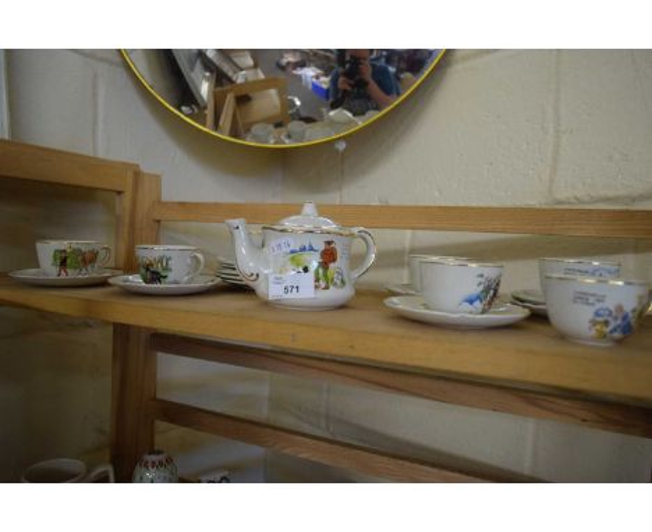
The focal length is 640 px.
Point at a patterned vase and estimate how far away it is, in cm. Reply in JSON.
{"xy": [155, 468], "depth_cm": 80.6}
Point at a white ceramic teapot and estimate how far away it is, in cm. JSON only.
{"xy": [301, 261], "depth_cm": 59.5}
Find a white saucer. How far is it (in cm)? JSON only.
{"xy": [456, 319], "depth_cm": 53.7}
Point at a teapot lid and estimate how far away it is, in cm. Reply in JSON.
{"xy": [308, 222], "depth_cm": 62.0}
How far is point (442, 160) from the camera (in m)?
0.927
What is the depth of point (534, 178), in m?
0.840
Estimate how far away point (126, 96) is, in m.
0.949
